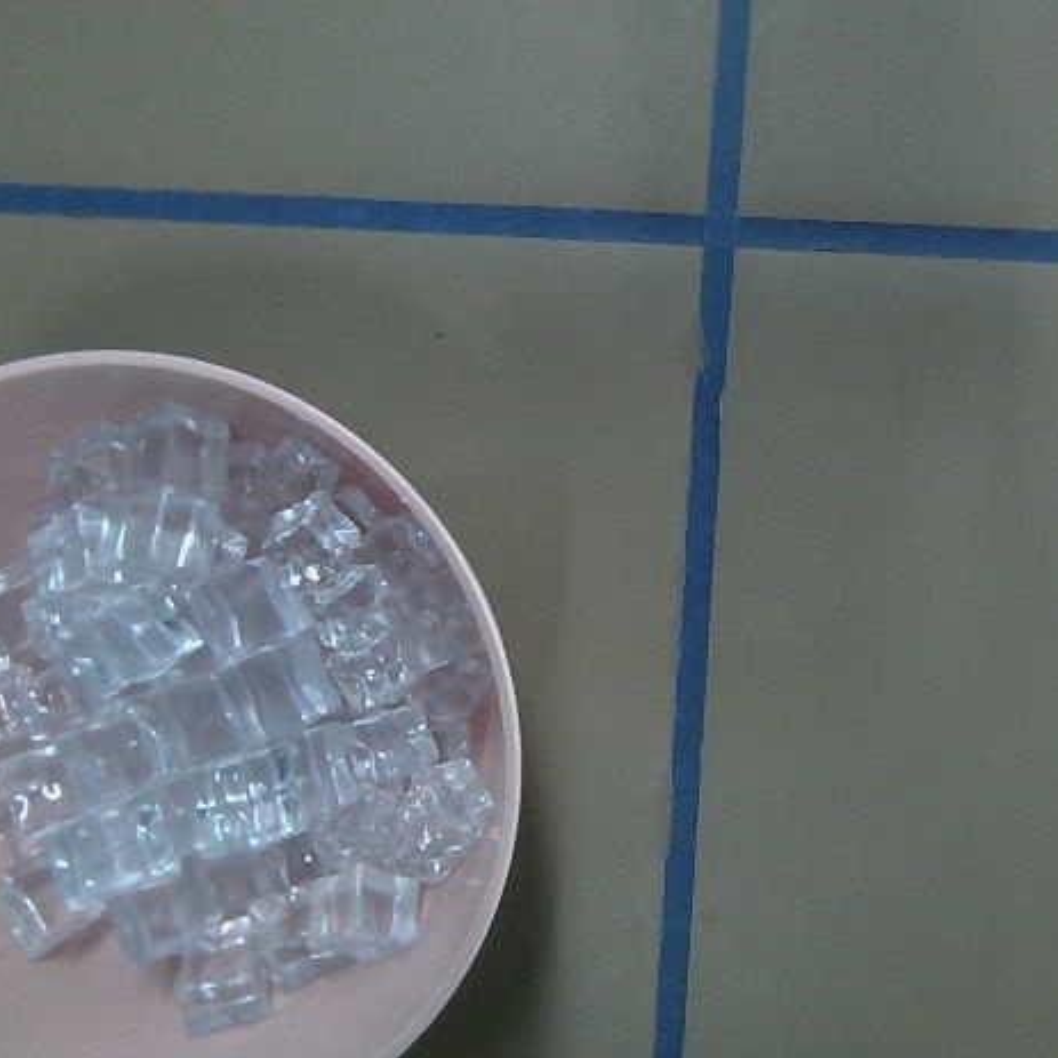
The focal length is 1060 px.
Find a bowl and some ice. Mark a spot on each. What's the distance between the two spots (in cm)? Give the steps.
Bowl: pixel (78, 1022), depth ≈ 30.7 cm
Ice: pixel (33, 908), depth ≈ 31.7 cm
Difference in the image plane ≈ 3.6 cm
Depth difference = 31.7 - 30.7 = 1.0 cm
Distance = √(difference in the image plane² + depth difference²) = √(3.6² + 1.0²) = 3.7 cm
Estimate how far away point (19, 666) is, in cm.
31.2
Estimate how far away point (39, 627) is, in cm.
31.1
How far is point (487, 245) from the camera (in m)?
0.347
